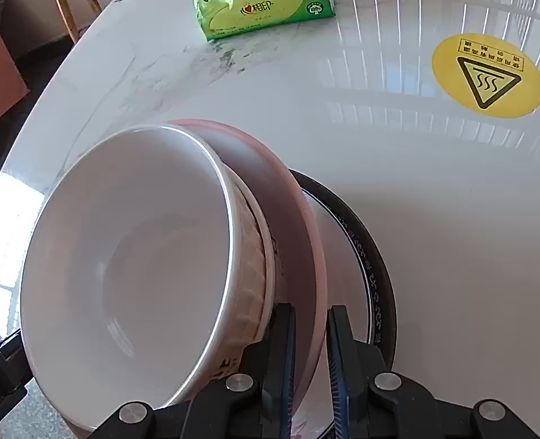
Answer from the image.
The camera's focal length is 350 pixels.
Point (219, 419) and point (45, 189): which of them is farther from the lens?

point (45, 189)

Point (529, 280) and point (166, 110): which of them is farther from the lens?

point (166, 110)

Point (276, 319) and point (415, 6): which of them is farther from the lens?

point (415, 6)

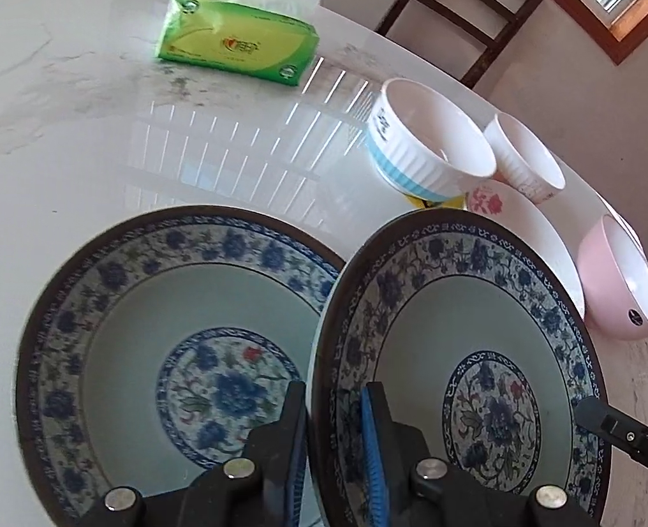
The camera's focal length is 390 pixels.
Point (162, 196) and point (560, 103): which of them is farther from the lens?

point (560, 103)

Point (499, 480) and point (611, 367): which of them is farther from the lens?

point (611, 367)

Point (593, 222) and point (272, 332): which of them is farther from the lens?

point (593, 222)

